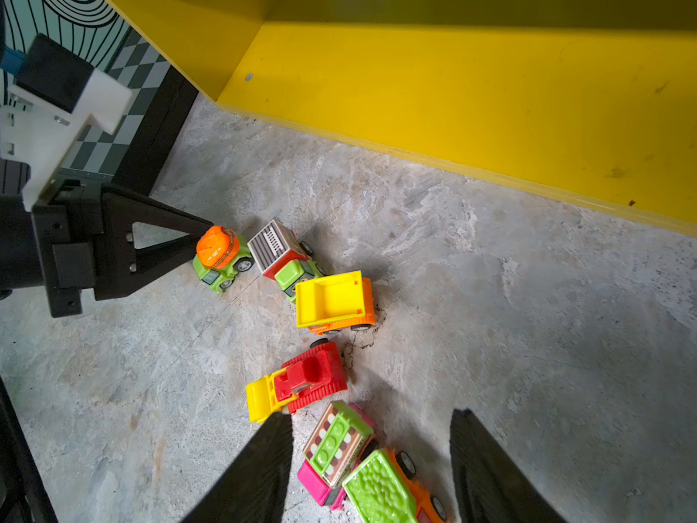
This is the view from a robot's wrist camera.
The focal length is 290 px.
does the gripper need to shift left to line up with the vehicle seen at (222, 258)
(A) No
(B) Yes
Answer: B
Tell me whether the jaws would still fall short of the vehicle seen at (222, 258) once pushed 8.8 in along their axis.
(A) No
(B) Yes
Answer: A
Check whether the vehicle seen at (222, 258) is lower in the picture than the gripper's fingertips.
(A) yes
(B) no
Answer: B
